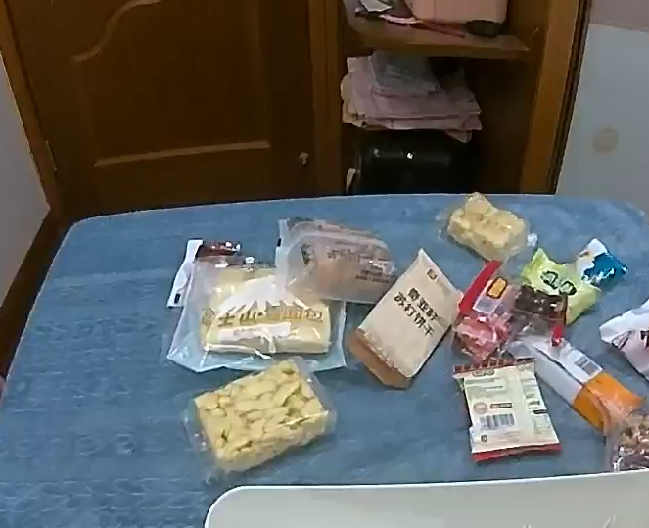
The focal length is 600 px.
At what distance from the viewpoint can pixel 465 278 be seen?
0.556 meters

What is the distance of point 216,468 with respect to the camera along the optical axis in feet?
1.342

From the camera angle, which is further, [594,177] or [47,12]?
[47,12]

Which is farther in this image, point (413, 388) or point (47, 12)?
point (47, 12)

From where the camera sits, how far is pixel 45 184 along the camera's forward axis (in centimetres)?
172.9

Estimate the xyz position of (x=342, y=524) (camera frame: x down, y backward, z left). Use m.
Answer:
(0.149, -0.325, -0.010)

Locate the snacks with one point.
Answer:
(407, 322)

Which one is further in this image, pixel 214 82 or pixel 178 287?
pixel 214 82

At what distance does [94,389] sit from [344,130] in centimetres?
131.4

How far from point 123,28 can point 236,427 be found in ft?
4.537

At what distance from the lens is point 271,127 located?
1.700 m

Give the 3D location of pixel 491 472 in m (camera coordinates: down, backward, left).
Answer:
(0.145, -0.398, -0.120)

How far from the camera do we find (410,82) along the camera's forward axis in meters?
1.321

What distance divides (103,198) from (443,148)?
3.510ft

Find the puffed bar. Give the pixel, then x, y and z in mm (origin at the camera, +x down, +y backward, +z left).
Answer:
[264, 415], at (106, -414, 42)

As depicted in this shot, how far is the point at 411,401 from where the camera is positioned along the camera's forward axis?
1.478 feet

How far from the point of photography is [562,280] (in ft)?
1.713

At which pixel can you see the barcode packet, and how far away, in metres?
(507, 410), 0.423 metres

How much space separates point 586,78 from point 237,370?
81.3 cm

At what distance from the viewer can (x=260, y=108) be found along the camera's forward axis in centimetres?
165.4

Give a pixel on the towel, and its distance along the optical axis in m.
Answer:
(81,501), 0.390 m
